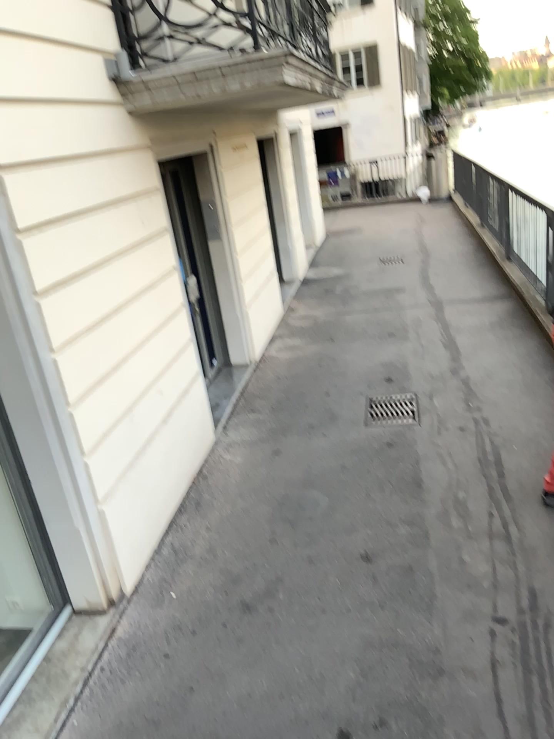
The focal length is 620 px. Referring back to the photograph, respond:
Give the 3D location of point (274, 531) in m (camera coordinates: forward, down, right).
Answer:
(3.64, 0.97, -0.02)

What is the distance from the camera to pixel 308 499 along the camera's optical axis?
3.92 meters

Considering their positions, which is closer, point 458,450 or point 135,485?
point 135,485

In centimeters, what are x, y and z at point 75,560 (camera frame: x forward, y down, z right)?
(311, 97, -102)

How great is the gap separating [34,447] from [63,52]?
197 cm

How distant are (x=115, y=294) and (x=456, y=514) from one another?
231 cm

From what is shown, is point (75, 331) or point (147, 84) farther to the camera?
point (147, 84)

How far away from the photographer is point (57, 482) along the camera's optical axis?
2941 mm

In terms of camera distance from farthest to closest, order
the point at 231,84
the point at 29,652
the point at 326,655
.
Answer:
the point at 231,84, the point at 29,652, the point at 326,655

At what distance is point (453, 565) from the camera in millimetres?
3156

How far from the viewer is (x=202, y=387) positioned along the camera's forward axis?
490 cm

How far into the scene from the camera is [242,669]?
2.73 metres

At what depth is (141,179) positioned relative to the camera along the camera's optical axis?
155 inches

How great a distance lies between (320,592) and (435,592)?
568 mm

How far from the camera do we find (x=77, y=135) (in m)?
3.17

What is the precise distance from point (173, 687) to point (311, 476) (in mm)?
1755

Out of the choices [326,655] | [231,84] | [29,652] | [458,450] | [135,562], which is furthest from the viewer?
[458,450]

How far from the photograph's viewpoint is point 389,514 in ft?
12.0

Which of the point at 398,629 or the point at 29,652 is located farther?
the point at 29,652

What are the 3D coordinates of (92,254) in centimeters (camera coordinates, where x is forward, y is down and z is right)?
(325, -60, -98)

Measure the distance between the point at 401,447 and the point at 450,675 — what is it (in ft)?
6.39

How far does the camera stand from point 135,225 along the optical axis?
381 centimetres

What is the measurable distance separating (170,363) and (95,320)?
1024mm
